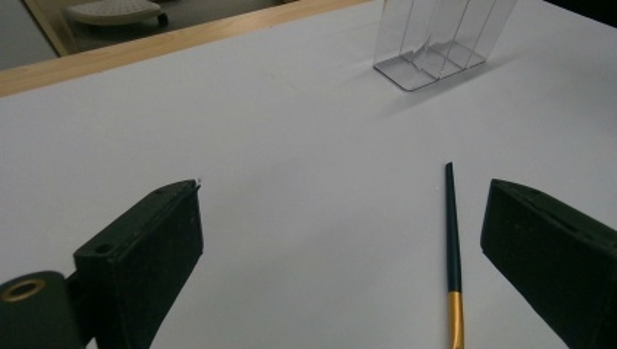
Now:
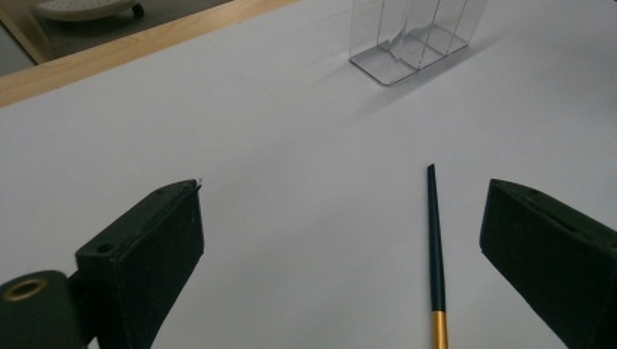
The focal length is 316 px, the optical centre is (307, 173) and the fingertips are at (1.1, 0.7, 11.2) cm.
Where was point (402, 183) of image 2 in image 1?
[421, 178]
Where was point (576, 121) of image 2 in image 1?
[586, 133]
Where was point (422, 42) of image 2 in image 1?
[443, 56]
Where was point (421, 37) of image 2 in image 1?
[442, 51]
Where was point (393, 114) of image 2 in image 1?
[414, 116]
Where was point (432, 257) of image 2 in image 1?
[449, 251]
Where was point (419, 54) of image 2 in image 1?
[440, 66]
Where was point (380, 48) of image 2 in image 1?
[403, 58]
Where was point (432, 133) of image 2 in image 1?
[450, 135]
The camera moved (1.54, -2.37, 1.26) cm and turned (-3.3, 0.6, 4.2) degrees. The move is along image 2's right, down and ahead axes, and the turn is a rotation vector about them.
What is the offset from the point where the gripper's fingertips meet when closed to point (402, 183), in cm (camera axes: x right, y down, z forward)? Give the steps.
Match in image 1: (421, 178)
Lens distortion: small
With the camera's turn undone = (421, 178) rotated by (3.3, -0.6, -4.2) degrees = (417, 152)
Disparity in y = 152 - 183 = -31 px
Pixels from centre = 152 - 173 = -21 px
Depth = (focal length * move down - pixels from centre * move ahead) / disparity = (316 * (-2.37) - (-21) * 1.26) / (-31) = (-748.92 - (-26.46)) / (-31) = -722.46 / (-31) = 23.3 cm
Right of the camera = (x - centre x) * depth / focal length = (402 - 307) * 23.3 / 316 = 7.0 cm
Down from the camera = (y - centre y) * depth / focal length = (183 - 173) * 23.3 / 316 = 0.7 cm
From the fingertips = (right, down, depth) - fingertips = (7.0, 0.7, 23.3) - (1.1, 0.7, 11.2) = (5.9, 0.0, 12.1) cm
If I closed now, would that point be between the fingertips? no
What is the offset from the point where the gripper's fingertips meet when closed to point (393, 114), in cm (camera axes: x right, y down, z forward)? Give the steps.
Match in image 1: (414, 116)
Lens distortion: small
With the camera's turn undone = (414, 116) rotated by (3.3, -0.6, -4.2) degrees = (407, 90)
Disparity in y = 90 - 114 = -24 px
Pixels from centre = 90 - 173 = -83 px
Depth = (focal length * move down - pixels from centre * move ahead) / disparity = (316 * (-2.37) - (-83) * 1.26) / (-24) = (-748.92 - (-104.58)) / (-24) = -644.34 / (-24) = 26.8 cm
Right of the camera = (x - centre x) * depth / focal length = (393 - 307) * 26.8 / 316 = 7.3 cm
Down from the camera = (y - centre y) * depth / focal length = (114 - 173) * 26.8 / 316 = -5.0 cm
From the fingertips = (right, down, depth) - fingertips = (7.3, -5.0, 26.8) - (1.1, 0.7, 11.2) = (6.2, -5.7, 15.6) cm
If I closed now, would that point be between the fingertips? no
